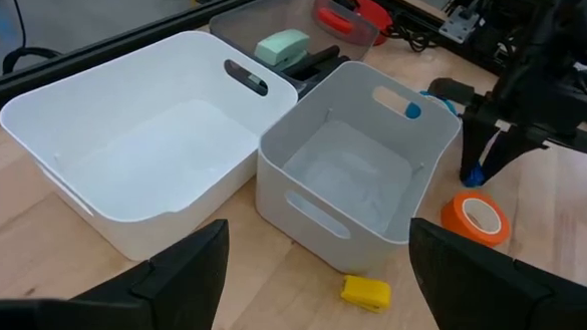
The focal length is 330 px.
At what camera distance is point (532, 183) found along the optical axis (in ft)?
1.415

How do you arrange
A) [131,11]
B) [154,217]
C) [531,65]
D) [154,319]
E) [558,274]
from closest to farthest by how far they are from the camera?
[154,319] < [154,217] < [531,65] < [558,274] < [131,11]

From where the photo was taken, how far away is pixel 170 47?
0.311 meters

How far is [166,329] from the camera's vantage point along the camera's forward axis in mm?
63

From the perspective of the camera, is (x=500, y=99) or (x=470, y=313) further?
(x=500, y=99)

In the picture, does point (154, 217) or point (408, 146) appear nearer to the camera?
point (154, 217)

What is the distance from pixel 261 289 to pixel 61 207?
17.8 cm

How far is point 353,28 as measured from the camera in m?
0.452

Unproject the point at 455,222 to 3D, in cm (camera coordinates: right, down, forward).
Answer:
(16.5, 5.9, 33.3)

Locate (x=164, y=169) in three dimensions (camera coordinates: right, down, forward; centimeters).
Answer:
(-12.3, 0.4, 30.5)

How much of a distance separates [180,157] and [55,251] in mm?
127

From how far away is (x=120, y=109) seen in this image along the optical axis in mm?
299

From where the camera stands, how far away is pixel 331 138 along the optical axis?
0.387 meters

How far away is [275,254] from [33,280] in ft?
0.586

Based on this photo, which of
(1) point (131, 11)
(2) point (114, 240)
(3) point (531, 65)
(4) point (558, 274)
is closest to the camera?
(2) point (114, 240)

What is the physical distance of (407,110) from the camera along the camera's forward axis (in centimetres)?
38.0

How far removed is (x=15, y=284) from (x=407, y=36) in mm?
618

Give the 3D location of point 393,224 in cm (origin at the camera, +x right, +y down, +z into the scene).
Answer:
(9.5, 5.6, 30.9)

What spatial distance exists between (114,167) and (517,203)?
1.482 ft

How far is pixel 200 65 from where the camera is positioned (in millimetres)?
343

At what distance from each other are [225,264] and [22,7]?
7.856 ft

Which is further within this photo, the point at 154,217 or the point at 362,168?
the point at 362,168

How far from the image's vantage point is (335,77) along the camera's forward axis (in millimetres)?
346
